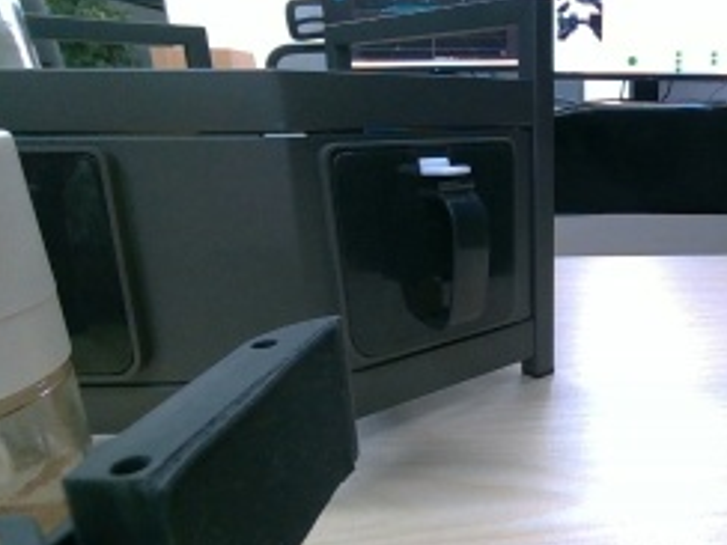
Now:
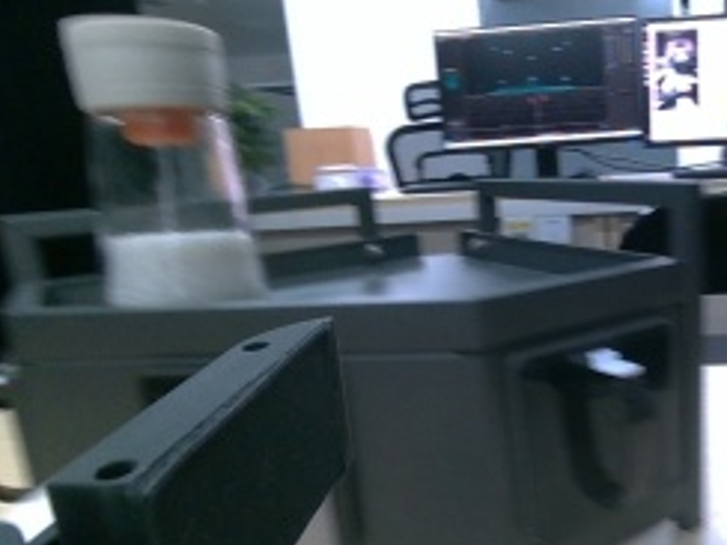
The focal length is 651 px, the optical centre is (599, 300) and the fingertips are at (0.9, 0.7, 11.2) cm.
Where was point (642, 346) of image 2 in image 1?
[481, 165]
